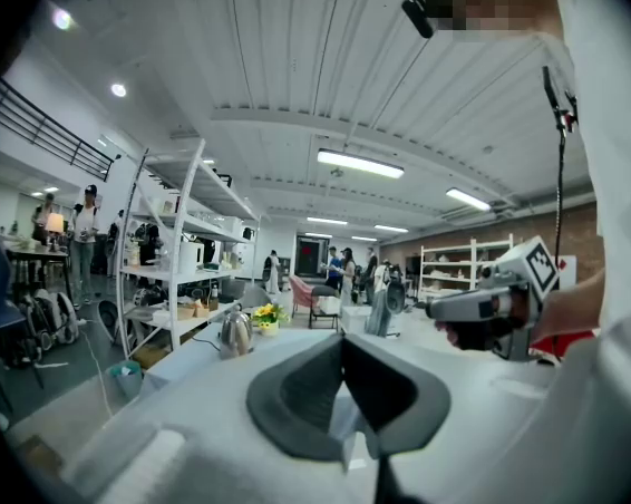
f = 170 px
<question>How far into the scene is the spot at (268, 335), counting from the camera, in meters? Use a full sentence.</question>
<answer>Looking through the camera, the spot at (268, 335) is about 0.90 m away.</answer>
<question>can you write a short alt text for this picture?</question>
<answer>a wide fisheye view of a busy indoor workspace with shelves, people and a dark gripper in the foreground.</answer>
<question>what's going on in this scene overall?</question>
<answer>it's a big bright room with a ribbed white ceiling and long ceiling lights, seen through a fisheye lens. several people are standing around in the background among shelves and tables. up close there's a pale tabletop, and an arm on the right is holding a handheld device with a black and white marker on it.</answer>
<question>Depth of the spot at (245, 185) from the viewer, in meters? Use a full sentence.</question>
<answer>In this image, the depth of the spot at (245, 185) is roughly 3.31 m.</answer>
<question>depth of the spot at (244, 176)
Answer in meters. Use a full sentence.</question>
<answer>The distance from the camera to the spot at (244, 176) is 3.12 m.</answer>
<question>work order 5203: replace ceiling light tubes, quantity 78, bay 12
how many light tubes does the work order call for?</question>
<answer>it calls for 78 light tubes.</answer>
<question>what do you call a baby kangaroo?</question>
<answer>a baby kangaroo is called a joey.</answer>
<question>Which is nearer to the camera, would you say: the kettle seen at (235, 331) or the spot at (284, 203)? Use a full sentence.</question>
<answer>Of the kettle seen at (235, 331) and the spot at (284, 203), the one in front from the camera's view is the kettle seen at (235, 331).</answer>
